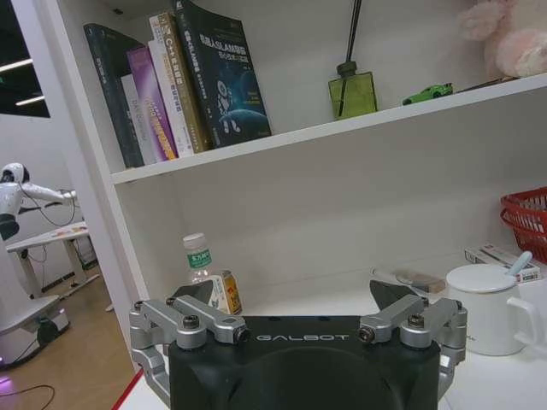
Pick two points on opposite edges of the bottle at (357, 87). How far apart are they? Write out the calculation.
True size ≈ 8.7 cm
Opposite edges: (329, 92), (373, 85)
Apparent size = √((373 − 329)² + (92 − 85)²) = 45 px
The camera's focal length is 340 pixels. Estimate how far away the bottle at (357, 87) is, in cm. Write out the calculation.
Depth = focal length × true size ÷ apparent size = 340 × 8.7 ÷ 45 = 65.7 cm
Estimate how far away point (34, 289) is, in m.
3.26
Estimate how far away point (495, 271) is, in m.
0.42
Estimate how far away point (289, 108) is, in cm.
72.9
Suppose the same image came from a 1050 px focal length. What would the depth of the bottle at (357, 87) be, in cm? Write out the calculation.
Depth = focal length × true size ÷ apparent size = 1050 × 8.7 ÷ 45 = 203.0 cm
